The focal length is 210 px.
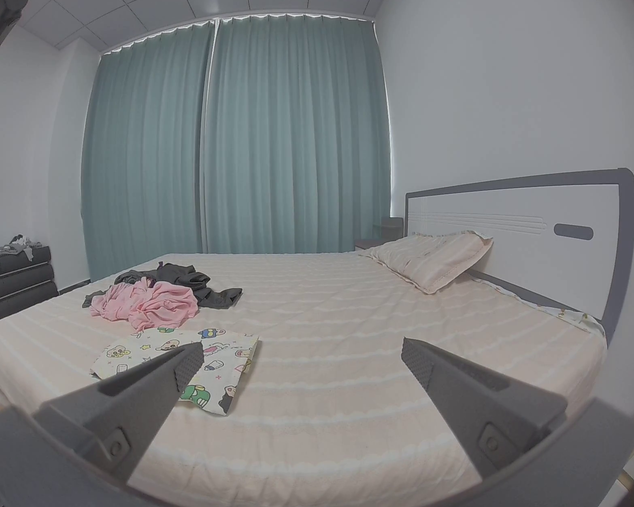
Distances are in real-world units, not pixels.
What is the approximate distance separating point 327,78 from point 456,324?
2131 mm

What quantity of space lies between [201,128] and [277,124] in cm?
69.3

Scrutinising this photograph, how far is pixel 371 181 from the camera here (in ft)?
6.12

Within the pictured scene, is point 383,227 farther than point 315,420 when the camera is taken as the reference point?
Yes

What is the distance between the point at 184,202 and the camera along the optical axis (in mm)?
1642

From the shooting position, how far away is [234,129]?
5.183 feet

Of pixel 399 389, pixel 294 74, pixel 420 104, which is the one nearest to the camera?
pixel 399 389

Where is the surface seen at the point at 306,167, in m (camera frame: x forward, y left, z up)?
(1.747, 0.083, 0.753)

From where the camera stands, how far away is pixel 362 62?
159.0 centimetres

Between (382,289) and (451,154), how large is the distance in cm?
90.4

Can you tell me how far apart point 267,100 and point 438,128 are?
1429 millimetres

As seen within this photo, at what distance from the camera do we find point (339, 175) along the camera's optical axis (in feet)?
5.94

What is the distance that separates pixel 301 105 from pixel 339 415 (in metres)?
2.07

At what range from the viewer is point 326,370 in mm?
386

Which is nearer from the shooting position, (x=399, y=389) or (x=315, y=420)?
(x=315, y=420)

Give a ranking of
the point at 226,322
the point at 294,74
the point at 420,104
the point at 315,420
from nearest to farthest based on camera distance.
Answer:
the point at 315,420
the point at 226,322
the point at 420,104
the point at 294,74

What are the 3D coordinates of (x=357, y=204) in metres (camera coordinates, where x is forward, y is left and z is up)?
(1.910, -0.378, 0.447)

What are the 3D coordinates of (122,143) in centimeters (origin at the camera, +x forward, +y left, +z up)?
(141.1, 195.4, 109.5)

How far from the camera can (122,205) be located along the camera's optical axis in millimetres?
1541

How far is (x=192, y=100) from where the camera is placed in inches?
57.18

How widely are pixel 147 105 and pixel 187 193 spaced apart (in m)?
1.07

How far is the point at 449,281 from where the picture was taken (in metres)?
0.80

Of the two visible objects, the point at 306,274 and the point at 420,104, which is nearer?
the point at 306,274
